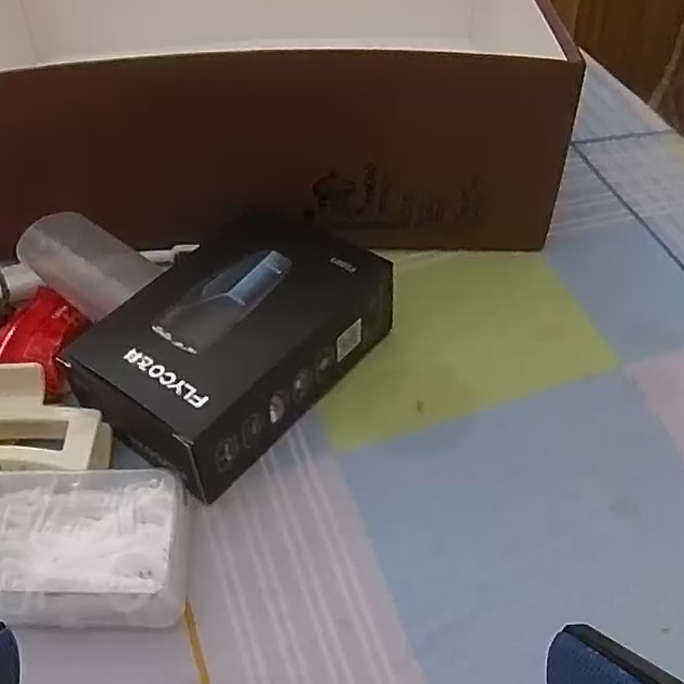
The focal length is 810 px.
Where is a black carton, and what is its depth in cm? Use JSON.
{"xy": [222, 350], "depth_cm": 32.2}
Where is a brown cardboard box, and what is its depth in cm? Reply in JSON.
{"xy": [367, 67], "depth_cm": 32.9}
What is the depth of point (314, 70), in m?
0.332
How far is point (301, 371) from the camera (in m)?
0.334
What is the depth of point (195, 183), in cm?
38.5
